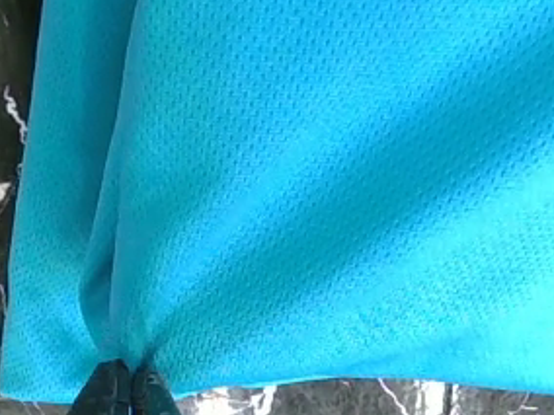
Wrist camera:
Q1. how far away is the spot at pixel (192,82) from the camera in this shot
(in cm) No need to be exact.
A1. 13 cm

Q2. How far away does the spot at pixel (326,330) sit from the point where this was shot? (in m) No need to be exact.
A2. 0.16 m

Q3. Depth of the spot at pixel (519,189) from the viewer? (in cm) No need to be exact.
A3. 16 cm

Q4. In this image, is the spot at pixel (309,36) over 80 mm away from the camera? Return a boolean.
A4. true

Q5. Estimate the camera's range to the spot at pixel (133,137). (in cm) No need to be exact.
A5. 13 cm

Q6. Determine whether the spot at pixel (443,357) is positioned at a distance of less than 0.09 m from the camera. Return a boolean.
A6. false

